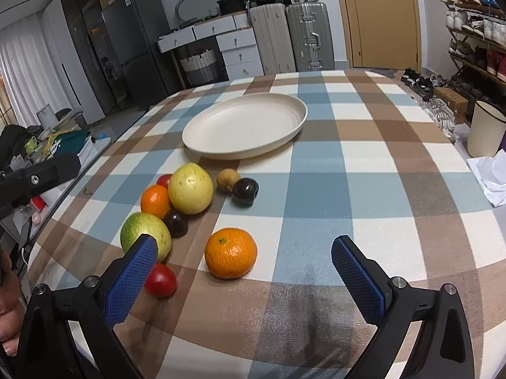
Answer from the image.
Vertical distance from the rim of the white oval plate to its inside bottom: 0.025 m
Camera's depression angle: 43°
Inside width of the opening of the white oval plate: 0.190 m
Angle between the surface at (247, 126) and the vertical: 87°
